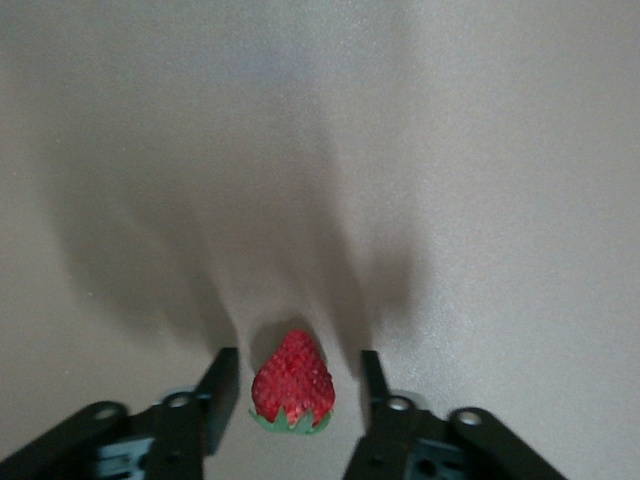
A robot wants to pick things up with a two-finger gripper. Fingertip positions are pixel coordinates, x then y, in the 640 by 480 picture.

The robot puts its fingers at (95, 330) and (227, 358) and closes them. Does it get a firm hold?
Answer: No

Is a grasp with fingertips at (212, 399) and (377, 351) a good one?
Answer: Yes

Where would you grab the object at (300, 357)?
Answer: [[231, 357], [364, 384]]

